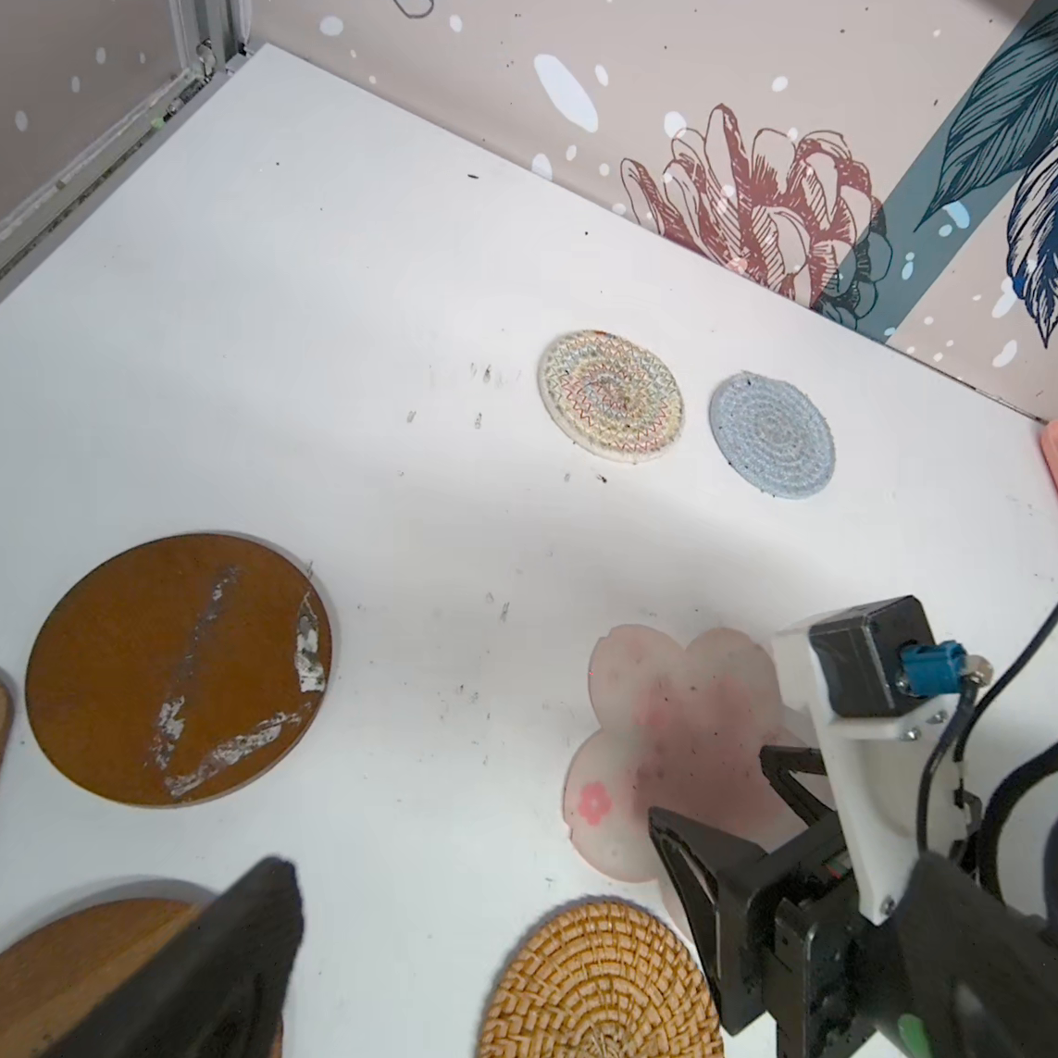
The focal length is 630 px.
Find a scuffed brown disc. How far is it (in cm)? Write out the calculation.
Location: (178, 667)
Edges: (121, 553), (241, 786)
Size in the image = √((241 - 121)² + (786 - 553)²) = 262 px
Actual size ≈ 10.9 cm
Distance = focal length · actual size / size in the image = 630 · 10.9 / 262 = 26.2 cm
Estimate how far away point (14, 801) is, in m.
0.23
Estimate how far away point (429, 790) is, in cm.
28.2
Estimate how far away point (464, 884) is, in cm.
26.9
